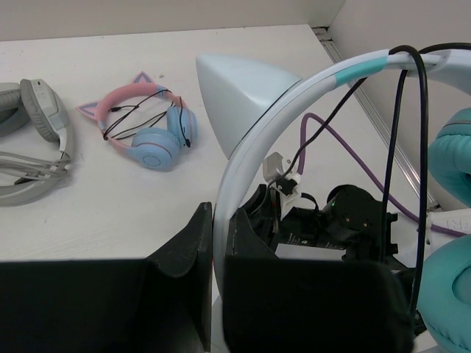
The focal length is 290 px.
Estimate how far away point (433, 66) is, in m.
0.124
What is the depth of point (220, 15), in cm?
76.5
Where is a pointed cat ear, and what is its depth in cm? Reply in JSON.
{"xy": [87, 109], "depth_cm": 56.5}
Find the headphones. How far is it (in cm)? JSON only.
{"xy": [156, 147], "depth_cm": 52.1}
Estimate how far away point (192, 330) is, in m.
0.070
